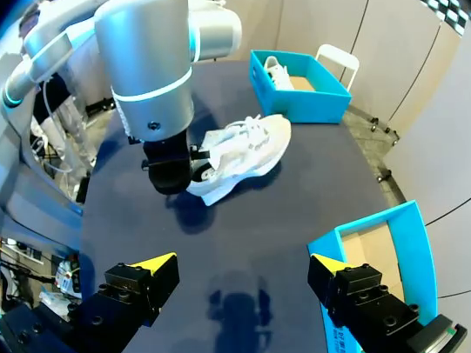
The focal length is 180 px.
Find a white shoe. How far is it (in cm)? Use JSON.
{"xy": [248, 150], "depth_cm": 37.8}
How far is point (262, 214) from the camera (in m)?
0.45
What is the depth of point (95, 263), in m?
0.35
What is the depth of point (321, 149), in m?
0.56
